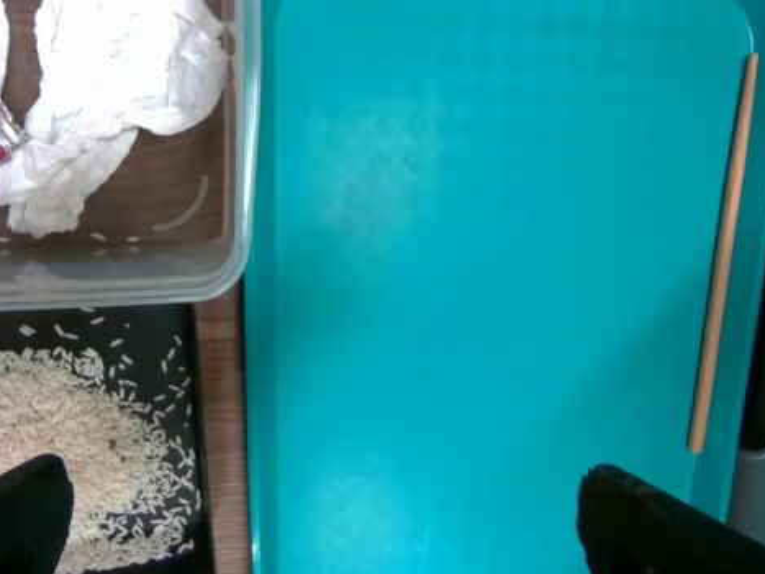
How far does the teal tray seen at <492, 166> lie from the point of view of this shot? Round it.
Somewhere near 0.29 m.
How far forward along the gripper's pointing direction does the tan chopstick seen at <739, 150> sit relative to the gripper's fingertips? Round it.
Estimated 0.24 m.
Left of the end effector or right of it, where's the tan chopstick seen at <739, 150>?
I'm going with right.
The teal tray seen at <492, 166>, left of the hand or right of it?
Confirmed: right.
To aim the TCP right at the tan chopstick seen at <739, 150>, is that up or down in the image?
Go up to aim at the tan chopstick seen at <739, 150>.
